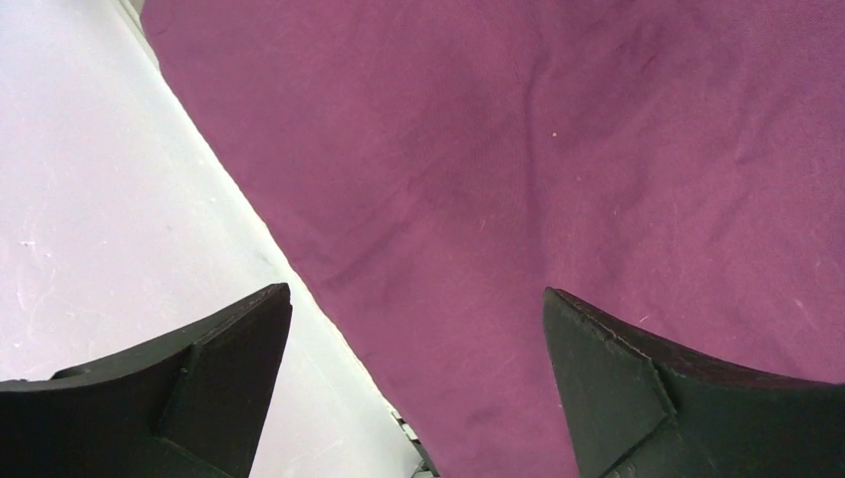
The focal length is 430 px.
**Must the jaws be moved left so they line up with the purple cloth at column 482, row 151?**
Nope.

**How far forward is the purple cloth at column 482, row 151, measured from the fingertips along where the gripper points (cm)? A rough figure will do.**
15

